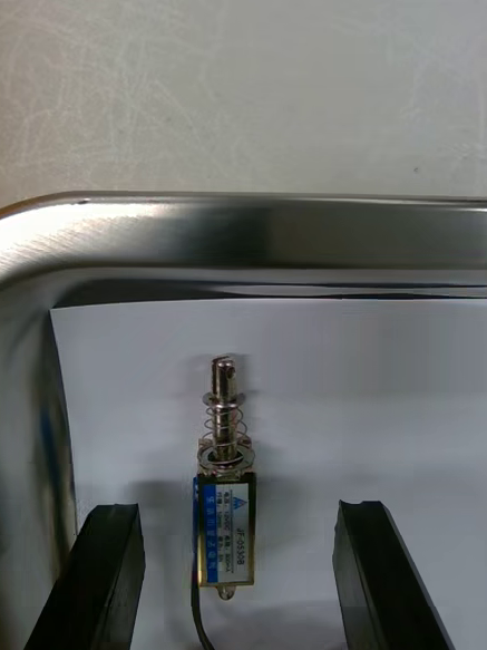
Input: Depth to the point at (221, 5), please.
Output: 9.1 cm
Input: I want to know how far the metal tray located at (265, 231) is from the point at (194, 584).
Output: 9.6 cm
Input: The metal tray located at (265, 231) nearer to the lens than the point at (201, 154)?
Output: Yes
Input: How far back from the lens is the point at (175, 384)?
Output: 10.6 cm
Input: i need the depth for the point at (213, 467)
Output: 9.9 cm
